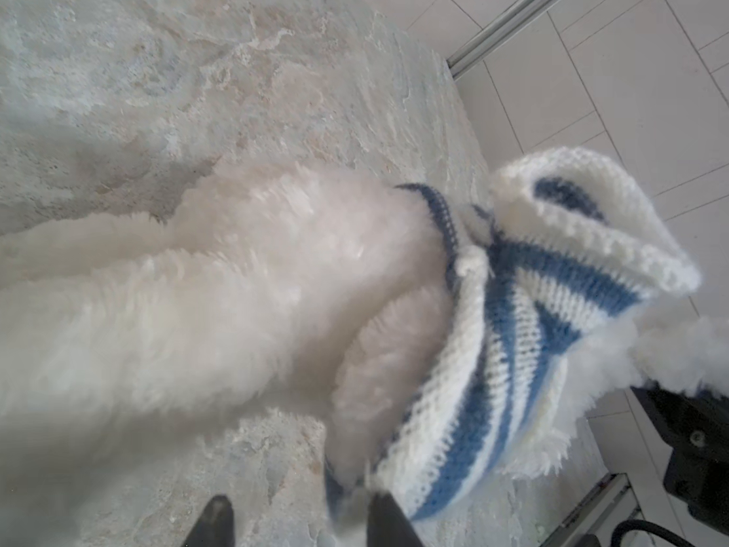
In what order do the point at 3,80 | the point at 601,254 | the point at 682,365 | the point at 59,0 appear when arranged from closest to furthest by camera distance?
1. the point at 601,254
2. the point at 682,365
3. the point at 3,80
4. the point at 59,0

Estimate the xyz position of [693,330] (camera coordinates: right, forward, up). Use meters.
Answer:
(0.129, 0.198, -0.021)

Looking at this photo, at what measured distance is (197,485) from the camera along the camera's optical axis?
0.231 meters

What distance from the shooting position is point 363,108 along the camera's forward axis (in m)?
0.540

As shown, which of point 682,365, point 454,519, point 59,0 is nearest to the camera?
point 682,365

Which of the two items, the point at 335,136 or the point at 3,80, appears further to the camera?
the point at 335,136

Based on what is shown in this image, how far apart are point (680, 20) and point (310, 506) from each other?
2.709 feet

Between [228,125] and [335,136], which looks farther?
[335,136]

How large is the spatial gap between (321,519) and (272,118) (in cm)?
31.0

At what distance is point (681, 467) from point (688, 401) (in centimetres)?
5.3

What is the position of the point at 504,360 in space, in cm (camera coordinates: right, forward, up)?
(3.4, 11.7, -2.0)

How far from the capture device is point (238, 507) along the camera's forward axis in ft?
0.804

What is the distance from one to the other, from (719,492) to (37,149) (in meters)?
0.383

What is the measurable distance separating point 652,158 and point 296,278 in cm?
78.3

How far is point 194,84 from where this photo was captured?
1.102ft

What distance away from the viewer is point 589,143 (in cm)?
79.2

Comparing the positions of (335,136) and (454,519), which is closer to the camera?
(454,519)

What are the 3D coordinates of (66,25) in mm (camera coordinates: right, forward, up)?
(-201, 264, 157)

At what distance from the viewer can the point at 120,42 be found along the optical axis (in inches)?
11.55

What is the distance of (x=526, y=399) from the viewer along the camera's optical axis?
0.412ft

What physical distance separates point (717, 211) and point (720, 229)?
0.078 ft

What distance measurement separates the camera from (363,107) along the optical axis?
0.542m

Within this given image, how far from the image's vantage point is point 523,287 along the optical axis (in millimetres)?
129
